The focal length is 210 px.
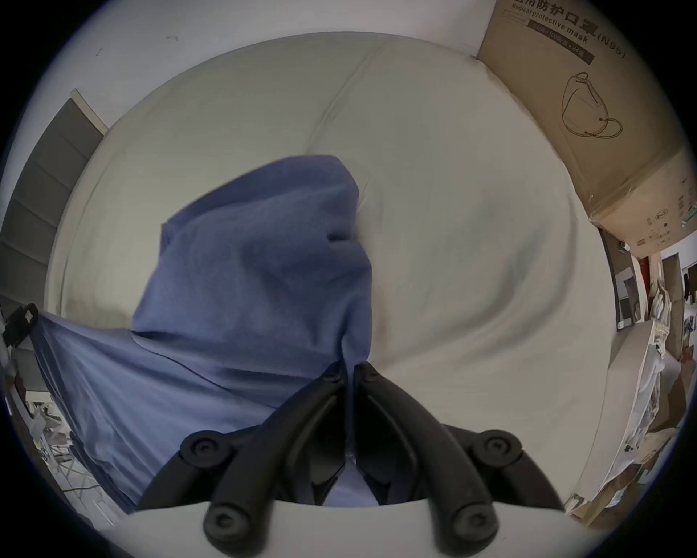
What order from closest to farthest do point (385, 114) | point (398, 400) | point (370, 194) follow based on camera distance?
point (398, 400), point (370, 194), point (385, 114)

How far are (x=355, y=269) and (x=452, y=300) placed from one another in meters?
0.064

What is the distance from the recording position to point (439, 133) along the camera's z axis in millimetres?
153

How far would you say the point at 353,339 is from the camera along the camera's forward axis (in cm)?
11.1

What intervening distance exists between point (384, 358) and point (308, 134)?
0.184 metres

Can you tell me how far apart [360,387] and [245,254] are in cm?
10.1

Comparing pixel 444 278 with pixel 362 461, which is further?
pixel 444 278

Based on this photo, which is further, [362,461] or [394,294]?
[394,294]

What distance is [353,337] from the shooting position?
11.1 centimetres

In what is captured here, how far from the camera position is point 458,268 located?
4.89 inches

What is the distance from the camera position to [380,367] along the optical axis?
0.364 feet

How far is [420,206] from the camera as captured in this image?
133 mm

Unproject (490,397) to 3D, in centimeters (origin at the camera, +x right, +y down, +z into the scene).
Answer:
(9.9, 8.2, 10.5)

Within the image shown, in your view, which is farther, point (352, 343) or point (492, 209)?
point (492, 209)

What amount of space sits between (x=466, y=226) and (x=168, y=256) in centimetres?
22.7

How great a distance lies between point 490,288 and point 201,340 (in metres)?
0.204

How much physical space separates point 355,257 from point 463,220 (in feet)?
0.283

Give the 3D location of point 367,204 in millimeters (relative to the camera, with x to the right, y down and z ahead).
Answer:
(13, -50, 133)

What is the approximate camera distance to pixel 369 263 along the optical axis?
0.397 ft

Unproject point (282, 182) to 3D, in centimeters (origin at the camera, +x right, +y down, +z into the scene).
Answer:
(-4.6, -6.8, 12.9)

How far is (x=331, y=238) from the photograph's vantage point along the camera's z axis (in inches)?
4.88

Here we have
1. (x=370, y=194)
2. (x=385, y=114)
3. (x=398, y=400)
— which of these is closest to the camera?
(x=398, y=400)

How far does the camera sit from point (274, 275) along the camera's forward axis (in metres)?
0.121
